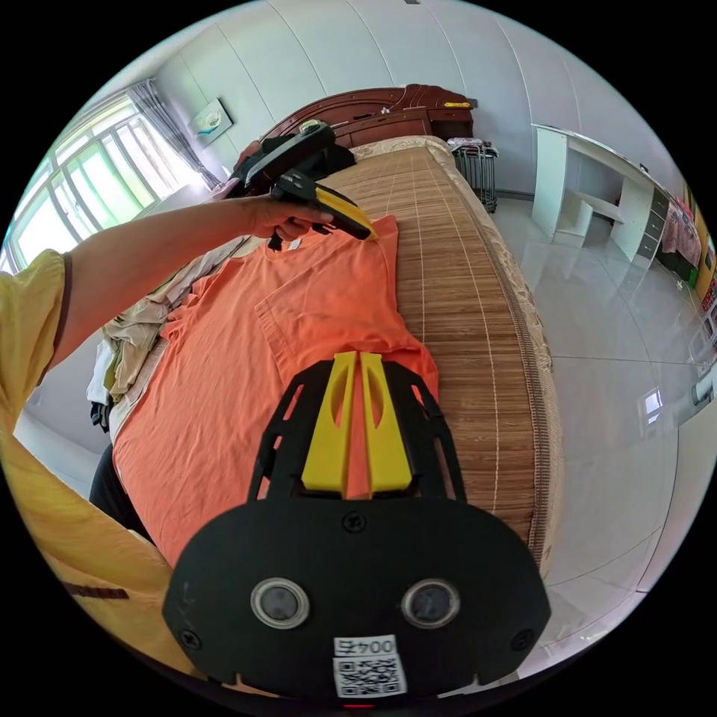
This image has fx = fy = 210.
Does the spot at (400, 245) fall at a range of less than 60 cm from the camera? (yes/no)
Yes.
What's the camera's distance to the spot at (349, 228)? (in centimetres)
It's roughly 27.0 cm from the lens.
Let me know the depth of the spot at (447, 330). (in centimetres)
It's roughly 21.8 cm from the lens.
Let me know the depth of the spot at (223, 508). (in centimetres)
It's 17.8 cm away.
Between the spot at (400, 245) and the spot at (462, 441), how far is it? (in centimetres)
Just about 32.3 cm.
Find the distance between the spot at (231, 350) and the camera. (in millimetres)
327 mm, roughly.
